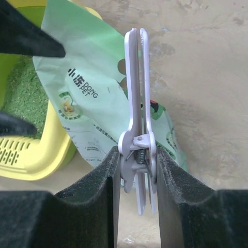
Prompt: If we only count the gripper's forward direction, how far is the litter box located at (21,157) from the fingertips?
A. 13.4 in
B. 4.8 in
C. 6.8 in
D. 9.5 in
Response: B

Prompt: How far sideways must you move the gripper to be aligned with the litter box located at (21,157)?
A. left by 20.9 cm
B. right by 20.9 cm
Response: A

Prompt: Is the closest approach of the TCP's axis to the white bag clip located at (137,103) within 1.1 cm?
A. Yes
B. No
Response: B

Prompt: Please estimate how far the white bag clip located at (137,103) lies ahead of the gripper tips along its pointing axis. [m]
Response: 0.017 m

